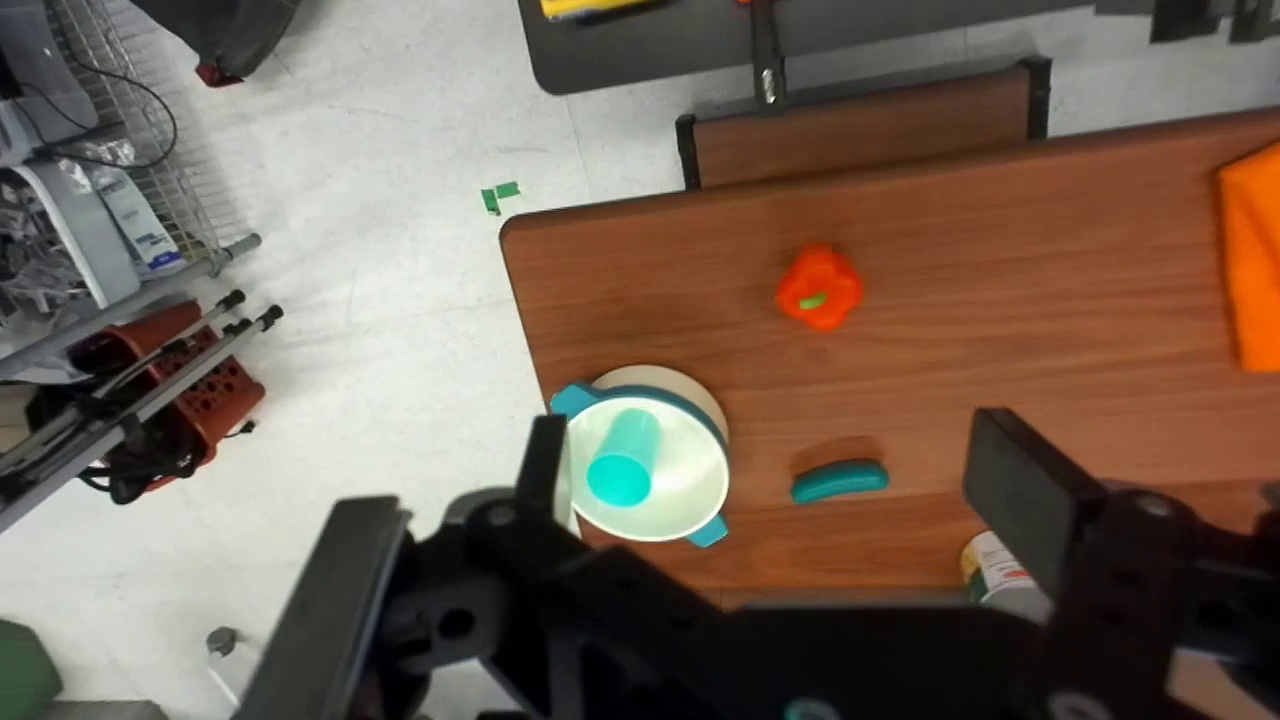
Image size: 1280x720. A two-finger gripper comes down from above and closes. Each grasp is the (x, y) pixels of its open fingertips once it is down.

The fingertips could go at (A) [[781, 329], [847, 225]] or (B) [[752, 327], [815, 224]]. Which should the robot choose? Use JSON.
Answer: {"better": "A", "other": "slips"}

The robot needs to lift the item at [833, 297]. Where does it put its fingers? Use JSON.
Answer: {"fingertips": [[777, 256], [861, 313]]}

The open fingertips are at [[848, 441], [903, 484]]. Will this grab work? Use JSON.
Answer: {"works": true}

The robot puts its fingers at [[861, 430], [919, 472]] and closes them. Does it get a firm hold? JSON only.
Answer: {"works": false, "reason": "slips"}

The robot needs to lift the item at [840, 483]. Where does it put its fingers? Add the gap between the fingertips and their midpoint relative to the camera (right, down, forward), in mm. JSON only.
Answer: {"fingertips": [[803, 448], [832, 511]], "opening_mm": 62, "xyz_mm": [136, 92, 560]}

